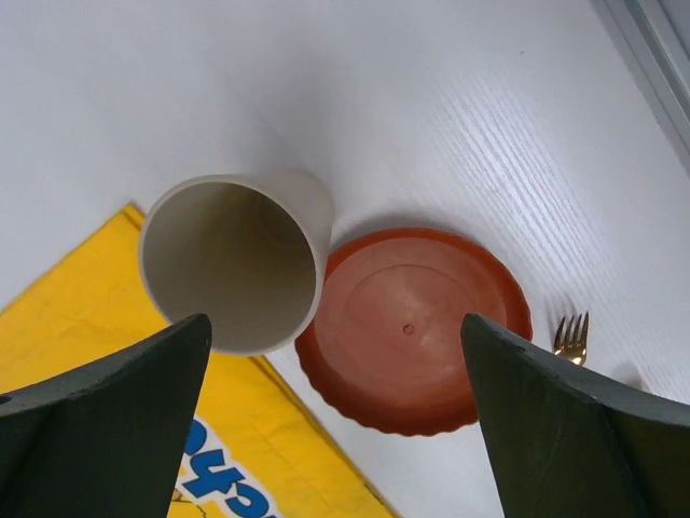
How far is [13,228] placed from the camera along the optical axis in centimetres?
34.0

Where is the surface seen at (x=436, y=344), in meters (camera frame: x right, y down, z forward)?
(0.071, 0.064, 0.329)

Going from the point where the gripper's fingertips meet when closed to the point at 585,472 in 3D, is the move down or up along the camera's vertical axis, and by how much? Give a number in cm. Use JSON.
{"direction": "down", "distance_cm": 1.8}

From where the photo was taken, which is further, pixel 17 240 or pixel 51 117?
pixel 17 240

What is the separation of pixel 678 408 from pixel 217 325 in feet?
0.598

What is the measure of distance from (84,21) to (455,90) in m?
0.253

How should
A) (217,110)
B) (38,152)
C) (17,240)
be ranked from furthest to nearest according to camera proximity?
(17,240), (38,152), (217,110)

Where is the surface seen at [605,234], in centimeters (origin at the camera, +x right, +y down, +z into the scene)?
(17.9, -1.9, 28.8)

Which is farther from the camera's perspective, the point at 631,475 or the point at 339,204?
the point at 339,204

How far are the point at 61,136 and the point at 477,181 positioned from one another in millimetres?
303

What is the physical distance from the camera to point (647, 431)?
0.060m

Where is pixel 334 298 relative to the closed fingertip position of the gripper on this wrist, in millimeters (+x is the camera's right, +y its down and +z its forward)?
(-4, 7, 176)

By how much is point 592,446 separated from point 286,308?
169 mm

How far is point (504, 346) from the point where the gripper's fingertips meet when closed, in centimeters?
5.9

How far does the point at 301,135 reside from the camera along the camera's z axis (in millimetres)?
290

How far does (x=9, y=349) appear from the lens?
0.379 meters

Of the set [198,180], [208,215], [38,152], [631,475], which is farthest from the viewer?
[38,152]

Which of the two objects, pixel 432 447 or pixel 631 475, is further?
pixel 432 447

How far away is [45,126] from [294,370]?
26.5 centimetres

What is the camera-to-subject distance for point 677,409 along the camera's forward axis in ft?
0.236

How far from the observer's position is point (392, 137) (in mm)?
284

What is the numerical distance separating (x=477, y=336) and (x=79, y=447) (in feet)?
0.354

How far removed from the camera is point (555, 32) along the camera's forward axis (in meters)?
0.254

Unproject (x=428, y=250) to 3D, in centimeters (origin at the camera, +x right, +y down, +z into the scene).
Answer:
(6.0, -0.8, 30.4)

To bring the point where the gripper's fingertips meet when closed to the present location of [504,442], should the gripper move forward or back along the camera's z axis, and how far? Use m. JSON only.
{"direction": "back", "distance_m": 0.037}

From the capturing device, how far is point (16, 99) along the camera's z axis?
305 mm

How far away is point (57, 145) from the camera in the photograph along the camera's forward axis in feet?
1.025
